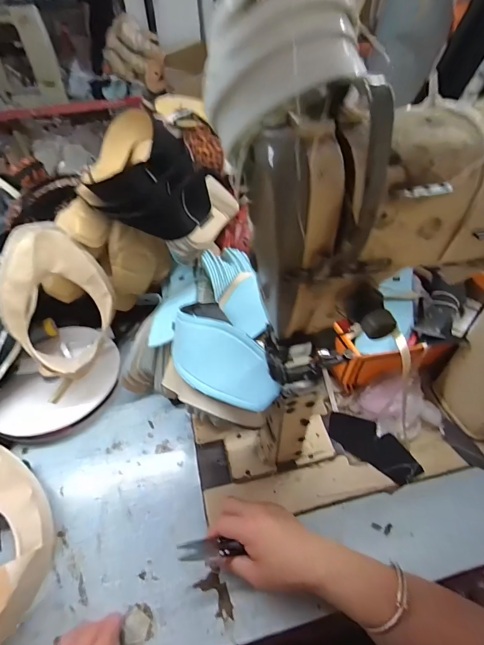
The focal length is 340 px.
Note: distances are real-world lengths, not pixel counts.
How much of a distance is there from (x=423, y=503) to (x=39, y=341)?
616 millimetres

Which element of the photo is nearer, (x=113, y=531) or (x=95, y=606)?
(x=95, y=606)

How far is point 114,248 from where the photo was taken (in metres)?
0.55

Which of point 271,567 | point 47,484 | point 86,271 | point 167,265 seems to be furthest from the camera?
point 167,265

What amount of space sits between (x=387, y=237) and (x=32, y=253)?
472 mm

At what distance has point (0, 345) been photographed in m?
0.50

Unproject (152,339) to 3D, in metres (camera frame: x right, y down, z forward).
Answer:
(-0.130, 0.025, 0.502)

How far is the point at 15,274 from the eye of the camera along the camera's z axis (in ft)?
1.55

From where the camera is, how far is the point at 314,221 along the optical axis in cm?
18.7

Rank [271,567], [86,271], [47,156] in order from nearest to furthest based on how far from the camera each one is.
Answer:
[271,567]
[86,271]
[47,156]

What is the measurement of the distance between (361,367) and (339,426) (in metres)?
0.09

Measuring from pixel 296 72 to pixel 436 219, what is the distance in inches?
4.45

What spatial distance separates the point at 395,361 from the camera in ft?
1.54

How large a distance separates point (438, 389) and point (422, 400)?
1.89 inches

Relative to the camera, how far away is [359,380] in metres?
0.51

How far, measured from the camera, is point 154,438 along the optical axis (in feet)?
1.62

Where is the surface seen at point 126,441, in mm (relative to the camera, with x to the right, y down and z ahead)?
(-164, 170, 492)

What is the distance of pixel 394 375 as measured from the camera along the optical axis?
477 mm

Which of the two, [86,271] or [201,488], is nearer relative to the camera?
[201,488]

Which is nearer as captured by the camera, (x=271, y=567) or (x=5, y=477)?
(x=271, y=567)

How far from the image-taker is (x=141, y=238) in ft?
1.89

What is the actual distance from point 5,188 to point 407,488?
2.684ft

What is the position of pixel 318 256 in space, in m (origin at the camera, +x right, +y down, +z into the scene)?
(0.045, -0.039, 0.202)
